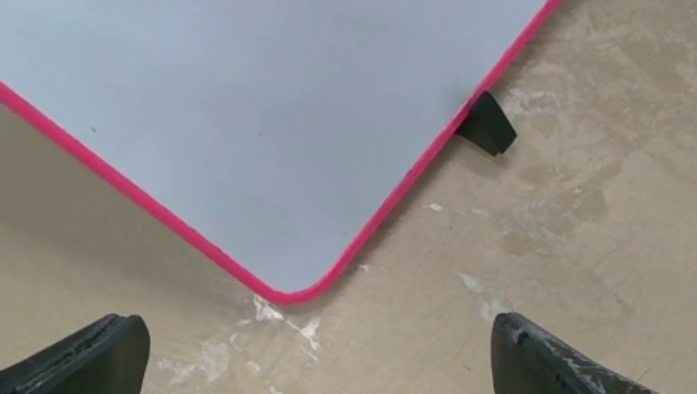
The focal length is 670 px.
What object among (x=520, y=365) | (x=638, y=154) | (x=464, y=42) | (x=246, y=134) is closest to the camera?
(x=520, y=365)

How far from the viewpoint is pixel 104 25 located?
0.784 feet

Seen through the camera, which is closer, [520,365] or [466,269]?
[520,365]

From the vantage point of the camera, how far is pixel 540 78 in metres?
0.36

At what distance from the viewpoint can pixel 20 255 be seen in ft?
1.14

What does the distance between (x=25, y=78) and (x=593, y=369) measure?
0.21 meters

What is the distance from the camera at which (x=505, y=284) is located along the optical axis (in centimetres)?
32.8

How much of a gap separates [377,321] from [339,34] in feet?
0.45

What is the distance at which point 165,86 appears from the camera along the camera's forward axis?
25.5 cm

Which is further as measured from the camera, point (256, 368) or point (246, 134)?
point (256, 368)

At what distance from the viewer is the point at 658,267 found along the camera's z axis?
0.33 m

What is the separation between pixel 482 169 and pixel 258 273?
0.421ft

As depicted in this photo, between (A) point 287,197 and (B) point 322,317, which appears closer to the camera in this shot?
(A) point 287,197

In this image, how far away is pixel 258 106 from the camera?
0.903ft

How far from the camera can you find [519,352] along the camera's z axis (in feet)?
0.41

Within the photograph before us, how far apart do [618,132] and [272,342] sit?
8.15 inches

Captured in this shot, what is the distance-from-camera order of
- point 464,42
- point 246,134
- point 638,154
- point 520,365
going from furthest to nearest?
point 638,154 > point 464,42 > point 246,134 > point 520,365

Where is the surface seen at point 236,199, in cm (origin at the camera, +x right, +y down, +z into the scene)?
(-4.7, 0.1, 28.1)

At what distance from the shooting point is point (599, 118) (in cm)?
34.8

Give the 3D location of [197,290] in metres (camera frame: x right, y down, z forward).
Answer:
(-0.076, 0.048, 0.337)

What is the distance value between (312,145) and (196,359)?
12.4cm

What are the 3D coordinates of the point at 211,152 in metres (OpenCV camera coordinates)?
(-0.055, -0.018, 0.271)

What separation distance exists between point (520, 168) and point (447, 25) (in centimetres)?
8.4
